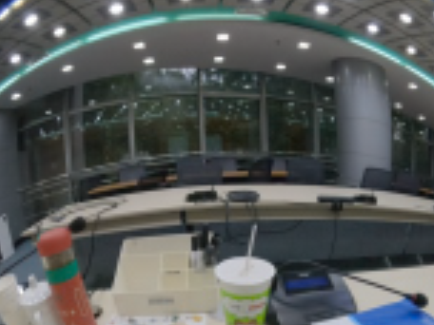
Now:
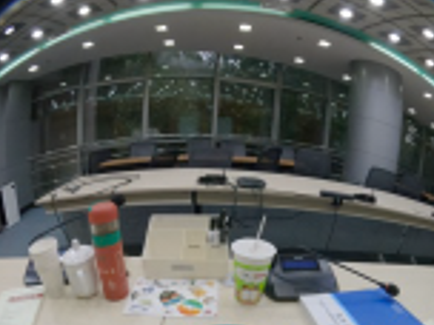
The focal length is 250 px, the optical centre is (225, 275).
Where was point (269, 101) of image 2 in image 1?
[256, 113]
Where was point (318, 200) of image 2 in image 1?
[316, 207]
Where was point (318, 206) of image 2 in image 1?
[317, 214]
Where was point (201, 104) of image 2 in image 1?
[189, 124]
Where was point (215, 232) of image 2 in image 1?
[198, 253]
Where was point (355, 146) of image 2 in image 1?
[347, 149]
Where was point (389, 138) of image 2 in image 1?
[380, 136]
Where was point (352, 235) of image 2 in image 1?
[354, 240]
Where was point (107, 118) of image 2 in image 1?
[96, 144]
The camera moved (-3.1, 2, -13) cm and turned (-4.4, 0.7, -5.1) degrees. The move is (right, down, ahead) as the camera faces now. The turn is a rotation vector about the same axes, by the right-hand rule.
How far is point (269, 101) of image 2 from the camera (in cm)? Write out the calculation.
In image 1: (256, 113)
Lens distortion: too large to triangulate
Depth by eye ≈ 421.1 cm
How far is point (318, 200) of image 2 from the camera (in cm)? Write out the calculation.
In image 1: (316, 207)
Lens distortion: too large to triangulate
Depth by eye ≈ 161.7 cm
